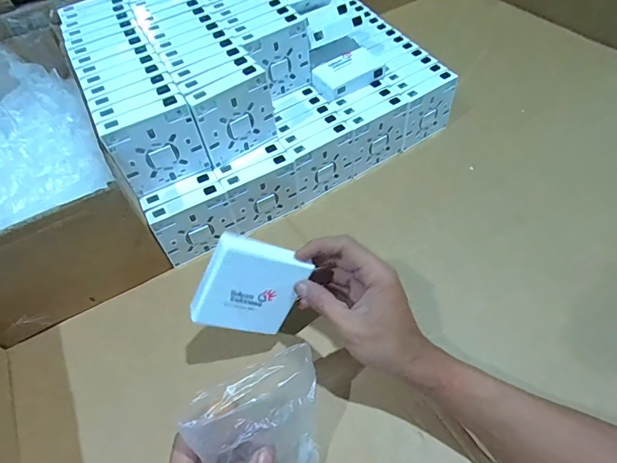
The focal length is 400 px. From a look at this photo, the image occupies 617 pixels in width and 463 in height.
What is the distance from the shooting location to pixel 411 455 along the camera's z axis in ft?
1.165

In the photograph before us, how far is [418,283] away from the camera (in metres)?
0.452

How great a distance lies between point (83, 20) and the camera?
49.4 cm

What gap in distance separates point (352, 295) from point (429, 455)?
0.501ft

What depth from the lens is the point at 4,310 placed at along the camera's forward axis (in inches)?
15.97

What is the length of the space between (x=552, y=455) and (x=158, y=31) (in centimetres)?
56.4

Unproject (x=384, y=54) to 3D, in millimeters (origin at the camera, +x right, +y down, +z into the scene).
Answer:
(109, -254, 580)

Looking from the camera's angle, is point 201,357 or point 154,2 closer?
point 201,357

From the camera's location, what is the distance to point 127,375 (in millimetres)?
407

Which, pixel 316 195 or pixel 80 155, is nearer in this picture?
pixel 80 155

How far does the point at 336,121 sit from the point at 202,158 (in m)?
0.170

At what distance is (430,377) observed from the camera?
0.327m

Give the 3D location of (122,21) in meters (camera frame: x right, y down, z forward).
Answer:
(-0.223, -0.252, 0.484)

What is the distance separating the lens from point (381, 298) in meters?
0.338

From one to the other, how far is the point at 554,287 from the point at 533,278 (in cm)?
2.2

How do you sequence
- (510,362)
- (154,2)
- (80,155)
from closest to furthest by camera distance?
(510,362) < (80,155) < (154,2)

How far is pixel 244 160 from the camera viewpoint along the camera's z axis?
467 mm

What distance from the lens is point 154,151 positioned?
411mm

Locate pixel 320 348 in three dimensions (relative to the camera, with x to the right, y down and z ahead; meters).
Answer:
(0.012, 0.121, 0.416)

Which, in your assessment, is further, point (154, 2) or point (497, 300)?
point (154, 2)

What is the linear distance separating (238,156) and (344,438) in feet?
1.032

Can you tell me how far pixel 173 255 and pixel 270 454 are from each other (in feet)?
0.813

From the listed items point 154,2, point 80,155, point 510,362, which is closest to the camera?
point 510,362
